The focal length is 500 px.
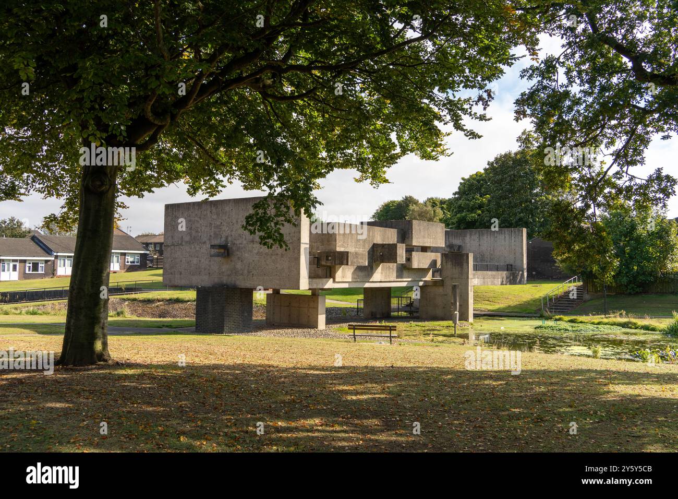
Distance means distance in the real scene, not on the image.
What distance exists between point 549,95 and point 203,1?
9.27 metres

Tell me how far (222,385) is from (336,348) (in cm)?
861

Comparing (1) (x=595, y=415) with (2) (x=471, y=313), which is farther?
(2) (x=471, y=313)

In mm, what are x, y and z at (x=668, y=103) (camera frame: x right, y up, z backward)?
(7367, 3272, -11172)

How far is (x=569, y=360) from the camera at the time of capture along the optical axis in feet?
56.0

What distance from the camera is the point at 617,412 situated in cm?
894

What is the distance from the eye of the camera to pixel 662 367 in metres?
15.9

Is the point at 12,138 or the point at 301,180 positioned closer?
the point at 301,180

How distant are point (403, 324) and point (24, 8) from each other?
27.4 m

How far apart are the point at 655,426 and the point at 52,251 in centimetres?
7440

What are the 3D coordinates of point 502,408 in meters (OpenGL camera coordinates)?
(2.93, -2.85, -8.95)

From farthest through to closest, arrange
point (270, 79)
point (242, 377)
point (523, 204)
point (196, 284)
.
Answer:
1. point (523, 204)
2. point (196, 284)
3. point (270, 79)
4. point (242, 377)

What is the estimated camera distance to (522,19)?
12.5 m

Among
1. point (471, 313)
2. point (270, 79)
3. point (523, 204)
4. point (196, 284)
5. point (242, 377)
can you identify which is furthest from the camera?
point (523, 204)

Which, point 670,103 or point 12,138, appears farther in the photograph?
point 12,138

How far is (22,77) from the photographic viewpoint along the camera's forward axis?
8.61 meters

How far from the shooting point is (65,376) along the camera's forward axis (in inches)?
395

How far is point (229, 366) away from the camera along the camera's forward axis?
12.5m

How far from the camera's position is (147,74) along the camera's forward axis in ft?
33.2

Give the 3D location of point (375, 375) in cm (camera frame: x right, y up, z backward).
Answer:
(86, -298, -1180)

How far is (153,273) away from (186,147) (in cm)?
5682

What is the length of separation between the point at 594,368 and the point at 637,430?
7.73 metres

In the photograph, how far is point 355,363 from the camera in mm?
14164
